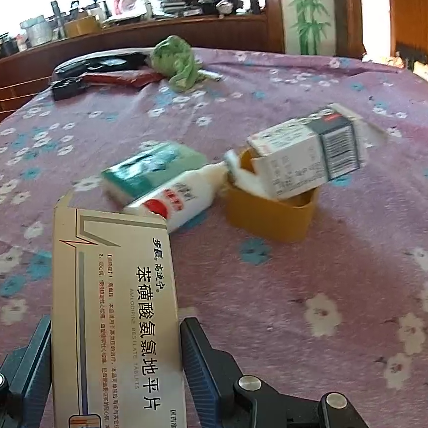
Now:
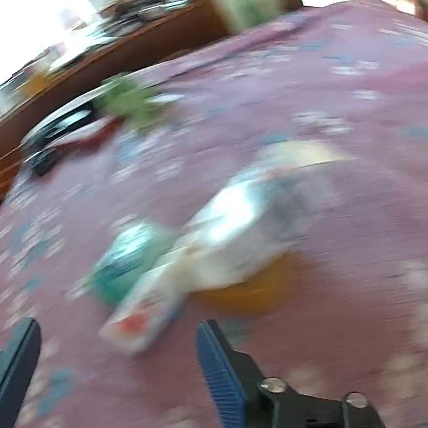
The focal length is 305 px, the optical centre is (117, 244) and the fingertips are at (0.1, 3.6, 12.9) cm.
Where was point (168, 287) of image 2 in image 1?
[199, 185]
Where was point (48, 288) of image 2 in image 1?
[51, 179]
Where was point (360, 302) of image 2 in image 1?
[375, 261]
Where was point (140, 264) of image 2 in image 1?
[166, 168]
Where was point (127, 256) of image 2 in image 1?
[153, 160]
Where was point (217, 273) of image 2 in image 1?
[258, 179]
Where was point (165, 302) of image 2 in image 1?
[193, 199]
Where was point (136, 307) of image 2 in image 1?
[163, 193]
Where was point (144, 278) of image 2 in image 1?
[172, 177]
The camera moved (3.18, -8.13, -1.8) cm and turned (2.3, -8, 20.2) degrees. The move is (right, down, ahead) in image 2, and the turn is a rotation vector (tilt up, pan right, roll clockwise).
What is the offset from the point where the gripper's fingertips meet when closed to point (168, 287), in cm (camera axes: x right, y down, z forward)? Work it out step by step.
Same point in image 1: (199, 185)
Lens distortion: small
With the camera's turn undone = (199, 185) rotated by (-2.3, 8, -20.2) degrees = (220, 162)
Disparity in y = 162 − 287 = -125 px
Pixels from centre = 162 − 244 = -82 px
Depth = (focal length × move down − pixels from centre × move ahead) / disparity = (305 × (-8.13) − (-82) × (-1.8)) / (-125) = (-2479.65 − 147.6) / (-125) = -2627.25 / (-125) = 21.0 cm
Right of the camera ≈ 3.6 cm
Down from the camera ≈ 3.1 cm
From the fingertips = (right, down, depth) − fingertips = (3.6, 3.1, 21.0) − (0.1, 3.6, 12.9) = (3.5, -0.5, 8.1) cm
Between the fingers? no
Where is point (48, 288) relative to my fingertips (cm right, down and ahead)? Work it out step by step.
Same point in image 1: (51, 179)
Lens distortion: small
With the camera's turn undone = (51, 179) rotated by (-2.3, 8, -20.2) degrees = (78, 211)
Disparity in y = 211 − 288 = -77 px
Pixels from centre = 211 − 244 = -33 px
Depth = (focal length × move down − pixels from centre × move ahead) / disparity = (305 × (-8.13) − (-33) × (-1.8)) / (-77) = (-2479.65 − 59.4) / (-77) = -2539.05 / (-77) = 33.0 cm
Right of the camera ≈ -7.7 cm
Down from the camera ≈ 4.9 cm
From the fingertips = (right, down, depth) − fingertips = (-7.7, 4.9, 33.0) − (0.1, 3.6, 12.9) = (-7.8, 1.3, 20.1) cm
Between the fingers? no
